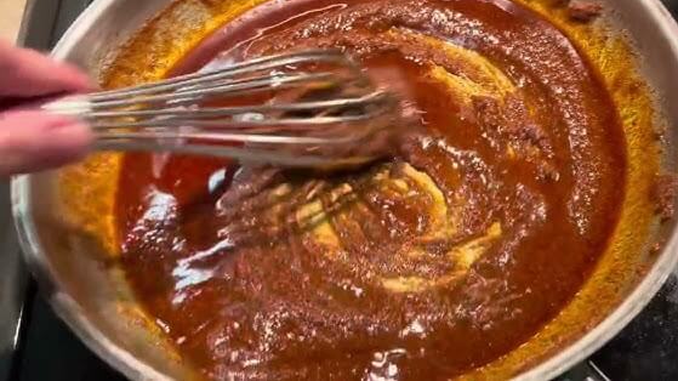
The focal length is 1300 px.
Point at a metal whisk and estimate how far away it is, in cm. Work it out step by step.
Location: (249, 113)
Opposite edges: (45, 108), (397, 111)
Apparent size = sqrt((397 - 45)**2 + (111 - 108)**2) = 352 px
Actual size ~ 14.5 cm
Depth = focal length * actual size / apparent size = 1300 * 14.5 / 352 = 53.6 cm
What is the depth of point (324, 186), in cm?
55.9
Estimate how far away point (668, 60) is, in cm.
56.0
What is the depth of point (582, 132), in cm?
57.2
